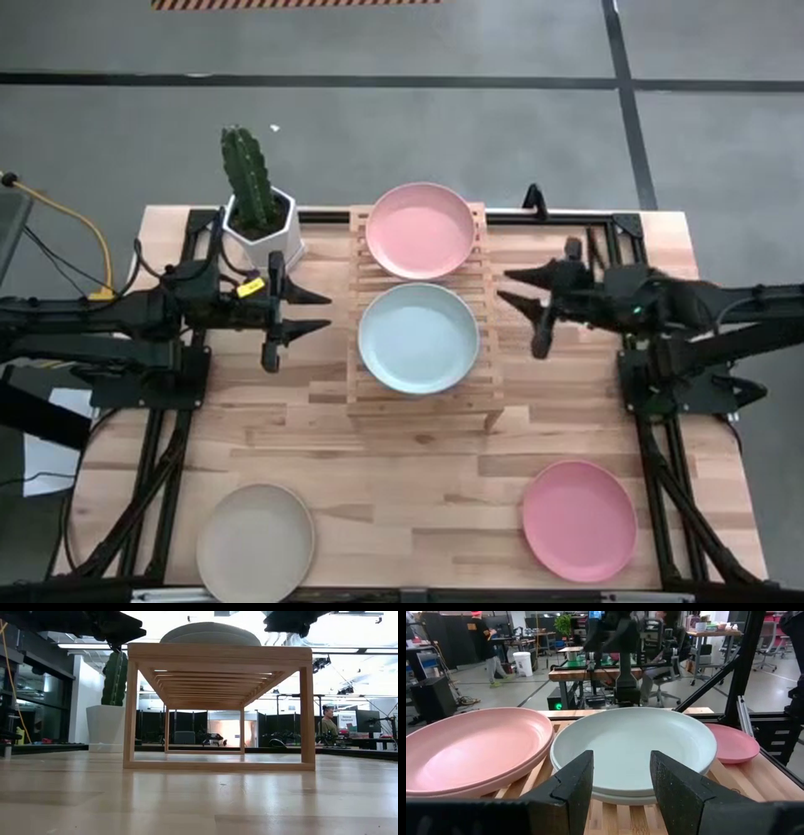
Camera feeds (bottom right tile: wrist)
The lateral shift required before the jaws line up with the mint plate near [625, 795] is 0.6 centimetres right.
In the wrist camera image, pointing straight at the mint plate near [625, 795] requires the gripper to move down.
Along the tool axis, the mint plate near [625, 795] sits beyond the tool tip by 4.4 centimetres.
